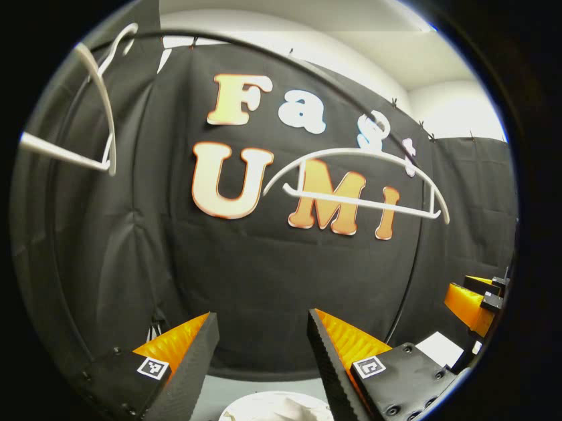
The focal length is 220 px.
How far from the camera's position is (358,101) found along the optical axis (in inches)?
34.95

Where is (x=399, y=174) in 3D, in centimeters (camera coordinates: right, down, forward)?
(55.5, -19.5, 88.3)

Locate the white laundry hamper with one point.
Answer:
(296, 412)

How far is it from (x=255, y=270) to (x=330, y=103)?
919 mm

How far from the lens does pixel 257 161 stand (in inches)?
31.82

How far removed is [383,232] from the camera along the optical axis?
0.869 metres

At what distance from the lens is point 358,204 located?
863 mm

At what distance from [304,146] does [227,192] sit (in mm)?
385

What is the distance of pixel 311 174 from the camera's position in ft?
2.791

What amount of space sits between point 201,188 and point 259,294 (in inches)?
21.16

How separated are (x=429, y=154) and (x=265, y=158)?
86.4cm

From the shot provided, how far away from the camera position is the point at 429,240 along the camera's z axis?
884 millimetres

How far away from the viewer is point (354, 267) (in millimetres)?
845

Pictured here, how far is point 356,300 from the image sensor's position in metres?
0.839

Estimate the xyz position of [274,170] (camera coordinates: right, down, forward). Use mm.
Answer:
(-23, -181, 827)
